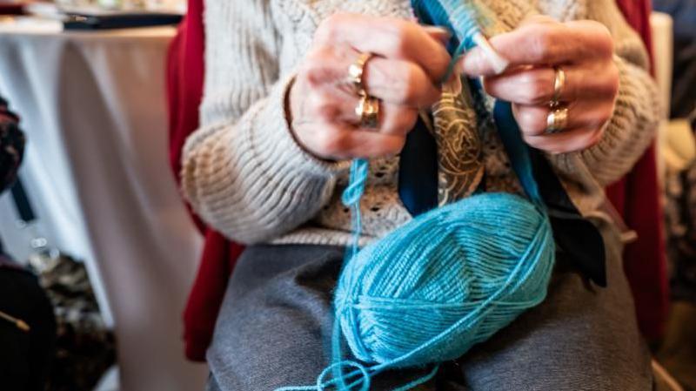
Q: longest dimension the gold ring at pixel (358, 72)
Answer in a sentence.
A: The span of the gold ring at pixel (358, 72) along its longest direction is 0.021 meters.
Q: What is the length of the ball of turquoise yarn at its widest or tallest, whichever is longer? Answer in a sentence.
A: Tip to tip, the ball of turquoise yarn measures about 0.138 meters.
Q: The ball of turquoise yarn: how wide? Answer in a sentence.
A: The estimated width of the ball of turquoise yarn is 0.081 meters.
